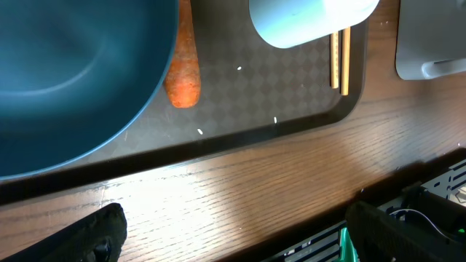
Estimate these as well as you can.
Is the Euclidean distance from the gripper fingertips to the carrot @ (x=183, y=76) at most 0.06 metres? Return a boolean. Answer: False
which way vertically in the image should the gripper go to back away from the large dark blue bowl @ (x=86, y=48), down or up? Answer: down
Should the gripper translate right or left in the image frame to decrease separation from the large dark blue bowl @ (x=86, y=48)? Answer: left
